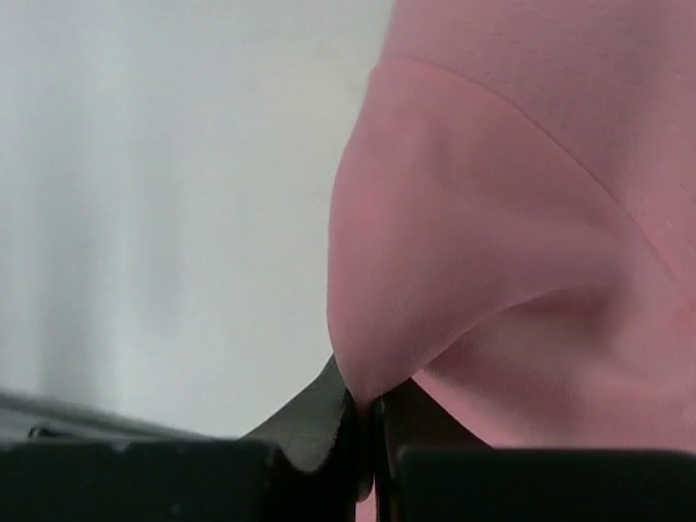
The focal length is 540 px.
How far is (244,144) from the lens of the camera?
0.52m

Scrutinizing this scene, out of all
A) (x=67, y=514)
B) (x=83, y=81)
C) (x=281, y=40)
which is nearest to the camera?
(x=67, y=514)

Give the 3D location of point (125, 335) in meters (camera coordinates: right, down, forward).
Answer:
(-0.244, 0.081, 0.607)

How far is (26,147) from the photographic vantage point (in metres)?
0.64

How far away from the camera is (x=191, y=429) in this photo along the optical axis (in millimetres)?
579

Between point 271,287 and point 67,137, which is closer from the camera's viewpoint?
point 271,287

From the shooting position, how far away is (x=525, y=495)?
33 millimetres

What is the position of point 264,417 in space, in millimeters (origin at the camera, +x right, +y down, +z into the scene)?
(-81, 151, 535)

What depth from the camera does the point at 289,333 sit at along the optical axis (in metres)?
0.51

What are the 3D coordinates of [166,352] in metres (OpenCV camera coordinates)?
(-0.191, 0.095, 0.583)

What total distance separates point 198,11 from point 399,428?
53.5 centimetres

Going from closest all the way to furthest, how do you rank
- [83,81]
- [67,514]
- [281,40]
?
[67,514] < [281,40] < [83,81]

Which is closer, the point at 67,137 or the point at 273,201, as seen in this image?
the point at 273,201

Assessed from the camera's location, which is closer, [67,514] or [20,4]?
[67,514]

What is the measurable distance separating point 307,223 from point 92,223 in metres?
0.27

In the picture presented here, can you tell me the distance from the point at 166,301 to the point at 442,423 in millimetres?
529

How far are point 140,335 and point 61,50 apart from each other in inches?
12.55

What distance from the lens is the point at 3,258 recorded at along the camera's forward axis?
682 millimetres

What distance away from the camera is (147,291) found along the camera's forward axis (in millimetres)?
586

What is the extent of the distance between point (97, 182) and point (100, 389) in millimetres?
235

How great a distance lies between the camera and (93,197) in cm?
60.6

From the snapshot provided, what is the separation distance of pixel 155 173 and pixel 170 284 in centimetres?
11.3

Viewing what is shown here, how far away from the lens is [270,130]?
0.50 metres
